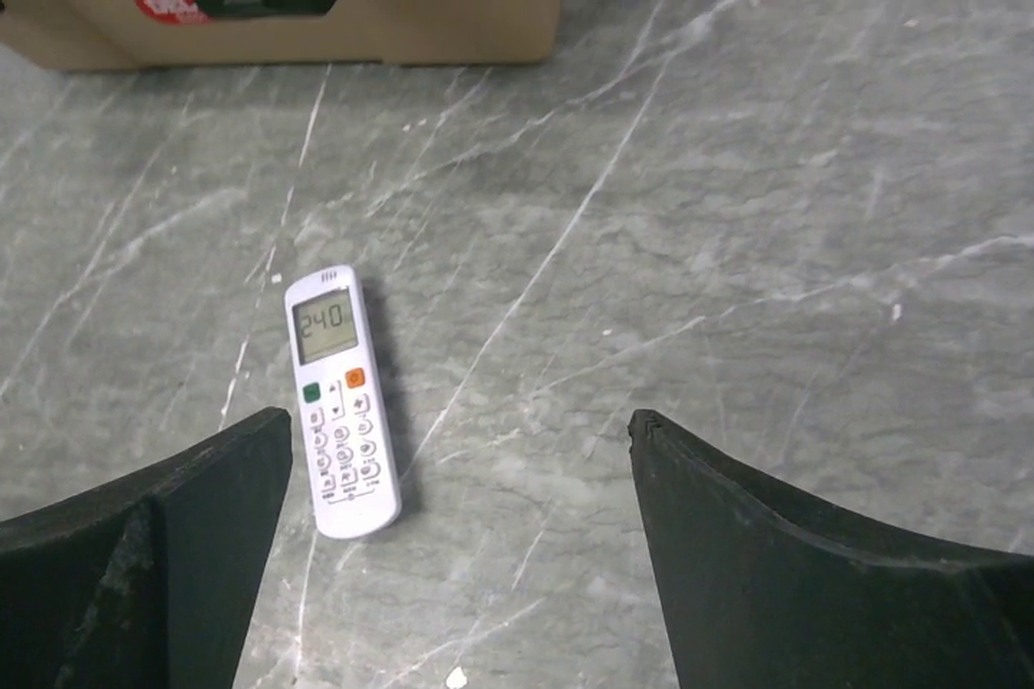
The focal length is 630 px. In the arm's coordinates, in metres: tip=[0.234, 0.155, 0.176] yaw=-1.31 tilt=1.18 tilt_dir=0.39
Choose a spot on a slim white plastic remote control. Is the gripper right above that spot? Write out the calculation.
Slim white plastic remote control: pixel (354, 474)
Going straight down, the gripper lands at: (574, 474)
Offset right in the picture ≈ -0.105 m
Offset up in the picture ≈ 0.000 m
Picture right, in the arm's axes = (cos(yaw), sin(yaw)) = (cos(-1.31), sin(-1.31)) = (0.258, -0.966)
Picture up, in the arm's axes = (-sin(yaw), cos(yaw)) = (0.966, 0.258)
Move = offset right * picture right + offset up * picture up = -0.105 * (0.258, -0.966) + 0.000 * (0.966, 0.258) = (-0.027, 0.101) m
Target = tip + move = (0.234, 0.155) + (-0.027, 0.101) = (0.207, 0.256) m
Distance to move = sqrt((-0.027)^2 + 0.101^2) = 0.105 m
Lined up (within 0.02 m)? 0.105 >= 0.02, so no
